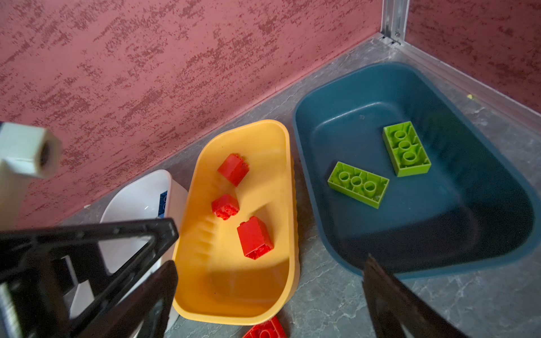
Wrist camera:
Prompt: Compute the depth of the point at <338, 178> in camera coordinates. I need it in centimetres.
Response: ~25.9 cm.

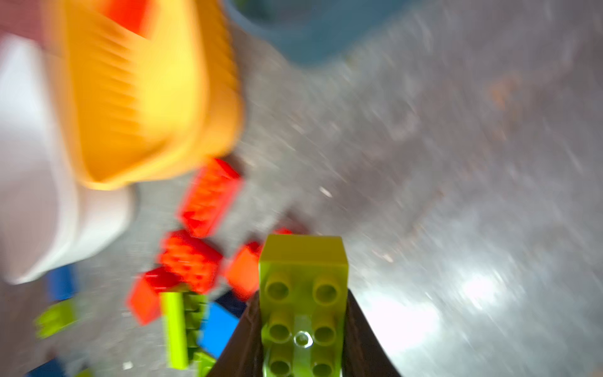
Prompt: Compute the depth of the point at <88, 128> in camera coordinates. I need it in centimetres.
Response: ~20.3 cm.

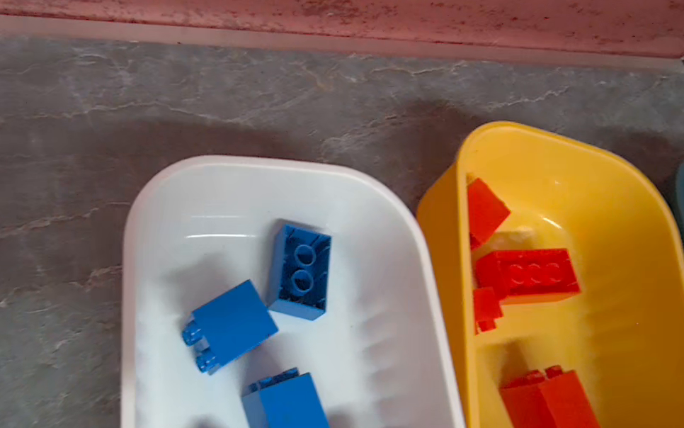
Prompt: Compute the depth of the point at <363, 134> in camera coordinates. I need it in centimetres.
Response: ~38.9 cm.

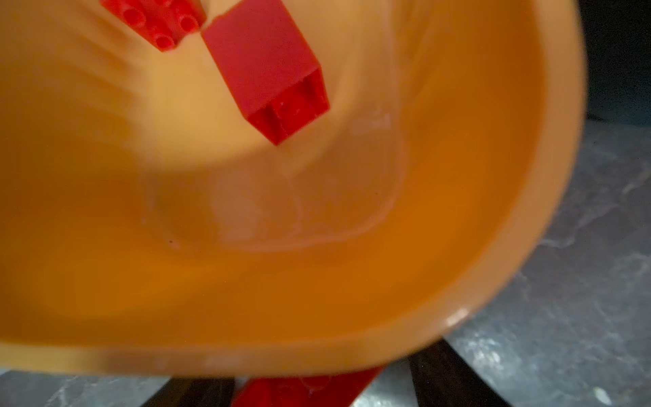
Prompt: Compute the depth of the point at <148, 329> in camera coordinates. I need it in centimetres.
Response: ~5.2 cm.

